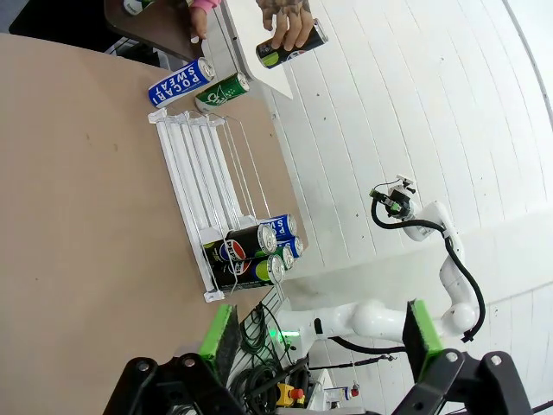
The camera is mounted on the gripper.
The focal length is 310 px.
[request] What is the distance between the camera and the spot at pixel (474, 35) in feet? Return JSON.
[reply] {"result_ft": 5.0}
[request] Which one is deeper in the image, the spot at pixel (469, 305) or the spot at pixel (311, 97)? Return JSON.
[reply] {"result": "spot at pixel (311, 97)"}
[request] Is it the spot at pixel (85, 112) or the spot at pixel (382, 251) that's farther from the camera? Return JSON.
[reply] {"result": "spot at pixel (382, 251)"}
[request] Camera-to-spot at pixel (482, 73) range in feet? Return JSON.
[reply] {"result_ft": 5.1}
